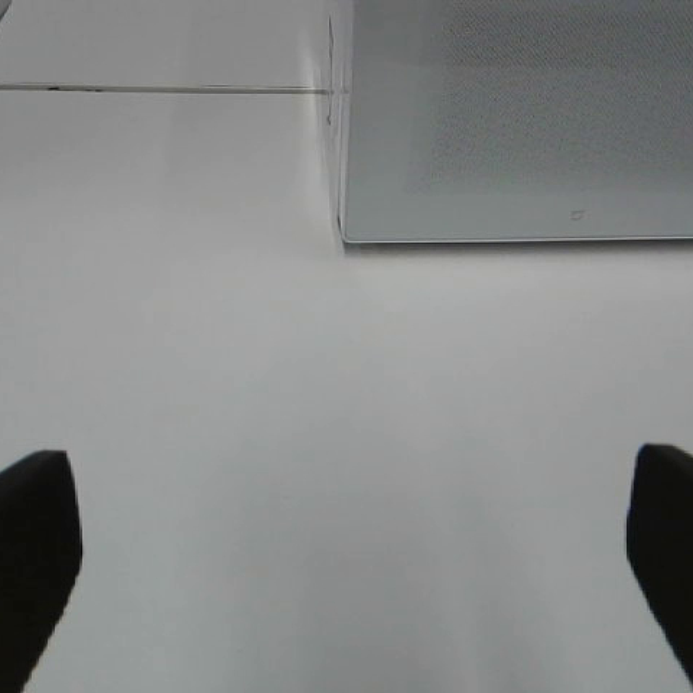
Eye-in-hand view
Question: Please say if the microwave near <487, 119> is on the left or right of the tool.
Answer: That's right.

Question: Robot self-check: advance 10 cm in gripper direction; still short of the microwave near <487, 119>? (Y/N)
Answer: Y

